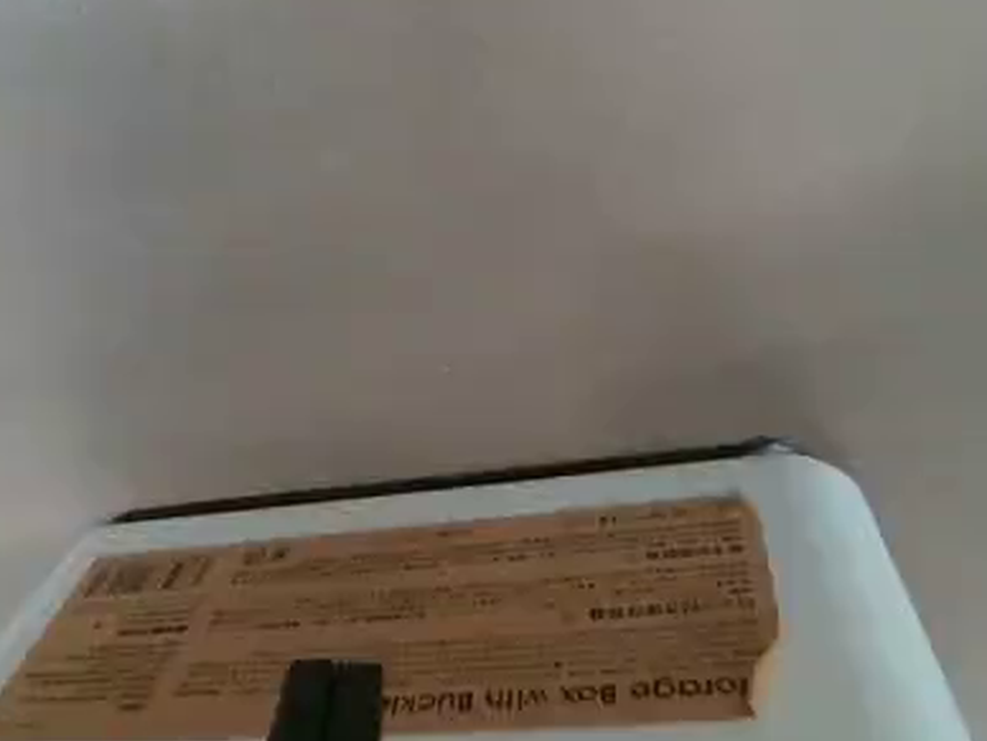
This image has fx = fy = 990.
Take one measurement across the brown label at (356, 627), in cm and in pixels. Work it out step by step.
Physical size ≈ 15.0 cm
Edges: (37, 644), (773, 606)
Size in the image = √((773 − 37)² + (644 − 606)²) = 737 px
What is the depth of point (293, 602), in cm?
20.5
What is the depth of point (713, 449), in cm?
22.3
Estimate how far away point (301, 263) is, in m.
0.22
